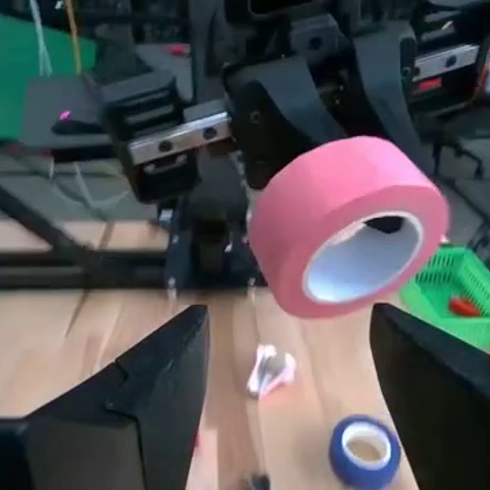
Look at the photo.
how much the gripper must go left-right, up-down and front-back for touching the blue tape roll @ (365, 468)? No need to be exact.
8 cm right; 26 cm down; 19 cm forward.

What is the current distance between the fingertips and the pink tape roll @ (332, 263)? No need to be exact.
5 cm.

